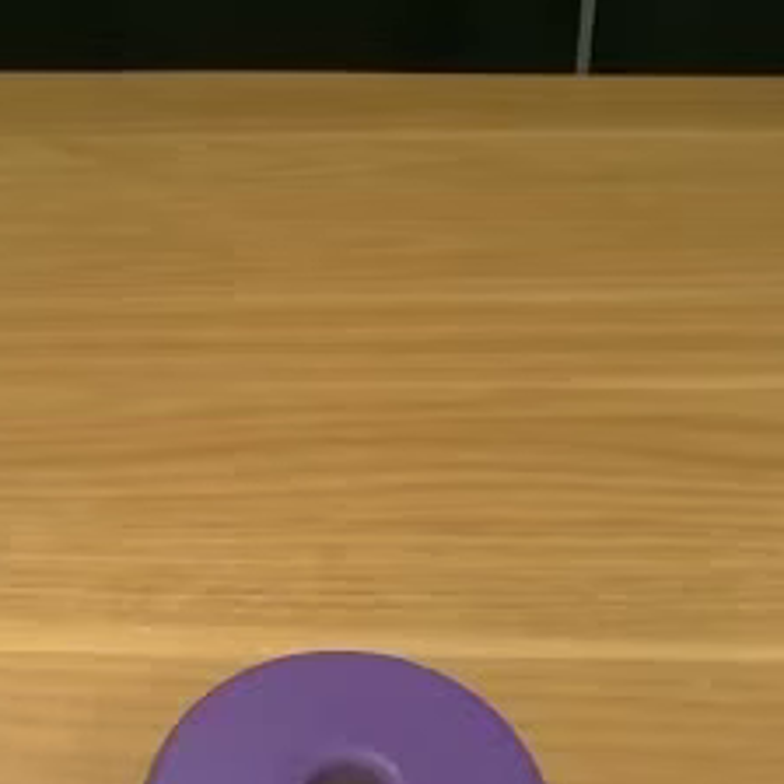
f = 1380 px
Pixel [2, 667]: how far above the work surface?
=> ~0.0 in
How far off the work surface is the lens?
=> ~8.9 in
